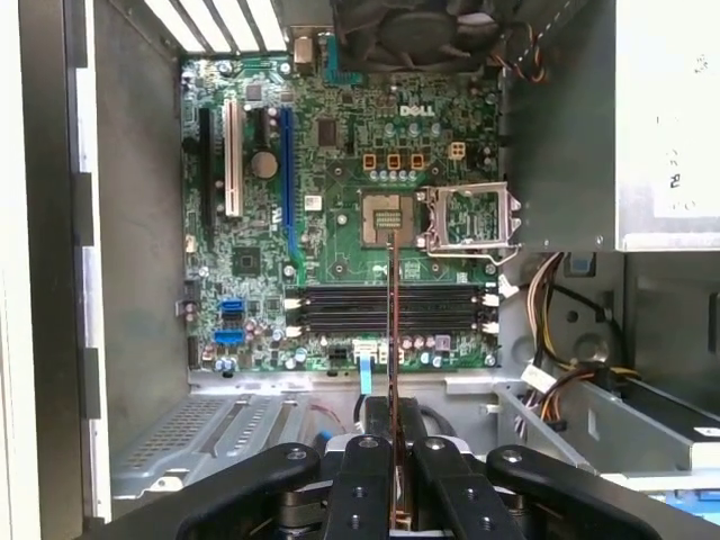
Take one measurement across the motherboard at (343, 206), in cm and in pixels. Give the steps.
Actual size ≈ 24.3 cm
Edge pixels: (185, 205), (506, 209)
Size in pixels = sqrt((506 - 185)^2 + (209 - 205)^2) = 321 px
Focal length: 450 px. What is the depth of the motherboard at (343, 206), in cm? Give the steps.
Depth = focal length * actual size / size in pixels = 450 * 24.3 / 321 = 34.1 cm
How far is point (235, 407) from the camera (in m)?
0.327
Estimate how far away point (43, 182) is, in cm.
18.7
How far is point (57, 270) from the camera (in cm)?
18.9
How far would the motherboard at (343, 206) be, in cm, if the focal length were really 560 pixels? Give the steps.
Depth = focal length * actual size / size in pixels = 560 * 24.3 / 321 = 42.4 cm
